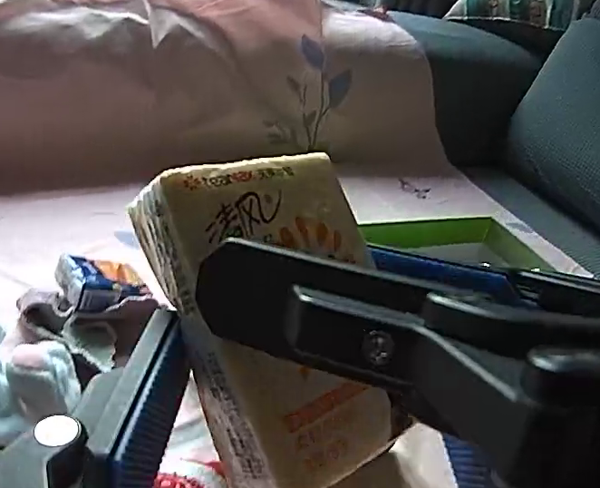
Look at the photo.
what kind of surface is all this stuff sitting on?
fabric-covered sofa
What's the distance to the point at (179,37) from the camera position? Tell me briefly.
About 68.7 cm from the camera.
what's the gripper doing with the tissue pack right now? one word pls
grasping
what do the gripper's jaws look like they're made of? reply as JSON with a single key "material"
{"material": "plastic"}
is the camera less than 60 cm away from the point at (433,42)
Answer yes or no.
No.
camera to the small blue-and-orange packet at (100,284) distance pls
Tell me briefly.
Roughly 42.5 cm from the viewpoint.
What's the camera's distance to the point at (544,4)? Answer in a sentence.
I'd say 105.8 cm.
